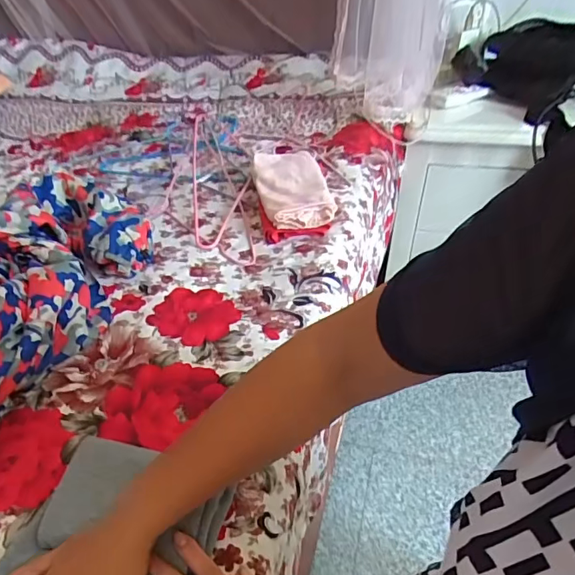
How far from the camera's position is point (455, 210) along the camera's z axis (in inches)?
45.11

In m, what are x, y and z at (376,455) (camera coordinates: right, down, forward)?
(0.190, 0.366, 1.034)

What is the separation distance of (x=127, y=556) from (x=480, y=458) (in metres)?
0.88

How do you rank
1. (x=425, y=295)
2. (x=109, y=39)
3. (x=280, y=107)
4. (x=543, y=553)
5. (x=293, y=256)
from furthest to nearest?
(x=109, y=39) > (x=280, y=107) > (x=293, y=256) > (x=425, y=295) > (x=543, y=553)

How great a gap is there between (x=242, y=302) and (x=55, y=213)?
0.36 meters

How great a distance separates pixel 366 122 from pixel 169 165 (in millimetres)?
396

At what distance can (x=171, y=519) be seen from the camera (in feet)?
1.12

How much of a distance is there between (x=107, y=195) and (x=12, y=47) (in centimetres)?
89.6

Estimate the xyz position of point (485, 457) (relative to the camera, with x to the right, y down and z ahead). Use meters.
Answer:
(0.413, 0.366, 1.035)

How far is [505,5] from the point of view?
4.315 ft

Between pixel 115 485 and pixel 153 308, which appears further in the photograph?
pixel 153 308

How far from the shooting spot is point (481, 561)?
9.00 inches

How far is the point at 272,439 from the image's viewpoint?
36.1 centimetres

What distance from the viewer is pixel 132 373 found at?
564 mm

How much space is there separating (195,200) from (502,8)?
2.892 feet

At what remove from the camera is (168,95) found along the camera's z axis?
1260mm

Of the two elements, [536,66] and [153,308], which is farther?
[536,66]

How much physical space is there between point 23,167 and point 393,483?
1004 mm

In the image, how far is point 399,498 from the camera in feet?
3.09

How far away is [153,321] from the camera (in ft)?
2.08

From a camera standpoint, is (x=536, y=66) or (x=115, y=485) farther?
(x=536, y=66)

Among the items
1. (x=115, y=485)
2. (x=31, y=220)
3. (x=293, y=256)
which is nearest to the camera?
(x=115, y=485)

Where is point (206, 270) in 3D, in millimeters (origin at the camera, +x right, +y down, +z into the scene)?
(-122, -19, 731)
